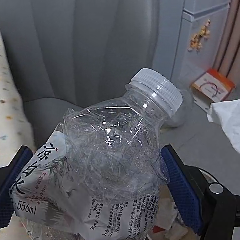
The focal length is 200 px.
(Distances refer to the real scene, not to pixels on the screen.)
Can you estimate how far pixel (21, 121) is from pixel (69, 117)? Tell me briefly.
About 174 mm.

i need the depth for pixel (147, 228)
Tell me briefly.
That's 94 mm.

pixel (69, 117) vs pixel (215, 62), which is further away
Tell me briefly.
Pixel (215, 62).

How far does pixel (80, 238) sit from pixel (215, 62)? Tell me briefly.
It comes to 1425 mm.

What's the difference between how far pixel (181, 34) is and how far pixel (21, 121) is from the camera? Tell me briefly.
It's 623 mm deeper.

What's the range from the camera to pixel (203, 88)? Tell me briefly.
I'd say 1163 mm.

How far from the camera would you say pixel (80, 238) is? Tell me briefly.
91 mm from the camera.

